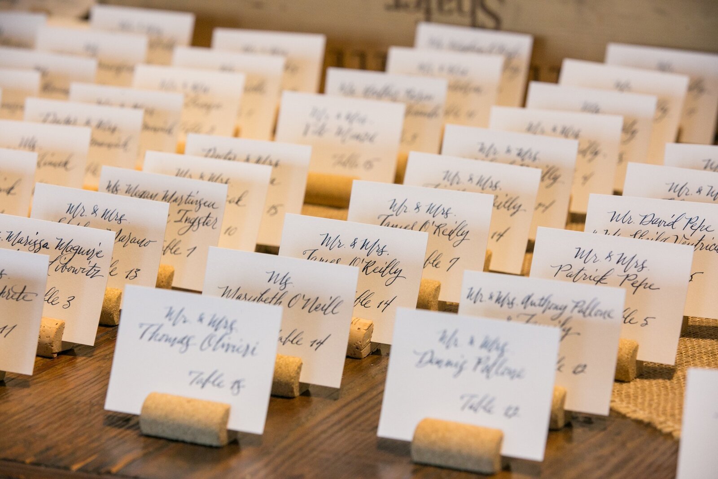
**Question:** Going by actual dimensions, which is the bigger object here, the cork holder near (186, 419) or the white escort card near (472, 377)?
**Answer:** The white escort card.

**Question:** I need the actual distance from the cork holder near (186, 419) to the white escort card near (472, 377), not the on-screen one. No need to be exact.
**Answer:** About 6 in.

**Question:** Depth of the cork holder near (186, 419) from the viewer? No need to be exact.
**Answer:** About 25 in.

